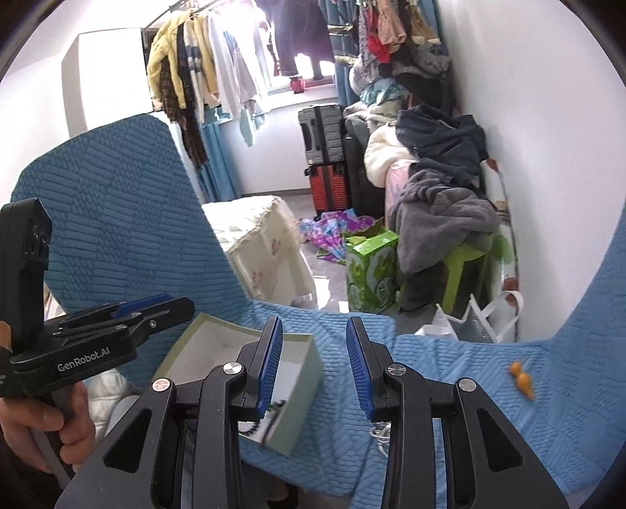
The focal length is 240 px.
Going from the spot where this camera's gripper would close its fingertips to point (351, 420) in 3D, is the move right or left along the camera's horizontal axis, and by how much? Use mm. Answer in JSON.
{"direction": "right", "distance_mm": 62}

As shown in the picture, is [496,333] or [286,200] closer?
[496,333]

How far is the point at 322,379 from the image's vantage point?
0.386 meters

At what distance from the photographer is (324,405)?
0.342 meters

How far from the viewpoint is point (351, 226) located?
57.52 inches

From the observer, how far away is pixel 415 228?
66.7 cm

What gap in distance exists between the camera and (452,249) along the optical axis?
577 mm

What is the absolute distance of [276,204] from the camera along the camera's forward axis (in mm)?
812

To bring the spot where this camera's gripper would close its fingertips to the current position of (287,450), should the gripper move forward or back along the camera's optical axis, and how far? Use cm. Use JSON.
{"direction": "forward", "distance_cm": 13.5}

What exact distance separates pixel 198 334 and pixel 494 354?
1.902 ft

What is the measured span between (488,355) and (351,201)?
4.556 feet

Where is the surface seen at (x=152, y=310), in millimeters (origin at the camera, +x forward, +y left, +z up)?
(130, 103, -32)

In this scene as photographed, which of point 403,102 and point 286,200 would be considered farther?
point 286,200

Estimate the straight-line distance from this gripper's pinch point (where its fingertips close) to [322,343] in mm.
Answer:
348

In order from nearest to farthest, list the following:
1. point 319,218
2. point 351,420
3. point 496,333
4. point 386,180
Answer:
point 351,420, point 496,333, point 386,180, point 319,218

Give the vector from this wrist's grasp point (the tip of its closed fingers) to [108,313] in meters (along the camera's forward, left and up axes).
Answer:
(0.012, 0.166, -0.006)

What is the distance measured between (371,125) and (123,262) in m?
1.358

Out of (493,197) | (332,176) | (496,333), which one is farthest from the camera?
(332,176)

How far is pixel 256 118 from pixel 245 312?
1572 mm

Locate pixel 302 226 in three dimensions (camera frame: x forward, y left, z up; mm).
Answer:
(1533, 53, 220)

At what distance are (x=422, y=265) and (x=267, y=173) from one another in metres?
2.034

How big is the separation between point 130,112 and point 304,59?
162.2cm

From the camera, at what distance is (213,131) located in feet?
6.399

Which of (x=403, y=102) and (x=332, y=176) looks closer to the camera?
(x=403, y=102)

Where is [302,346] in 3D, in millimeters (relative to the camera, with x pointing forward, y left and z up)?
(363, 14, -135)

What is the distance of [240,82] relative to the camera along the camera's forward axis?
3.482 feet

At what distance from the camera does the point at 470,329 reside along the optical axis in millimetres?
566
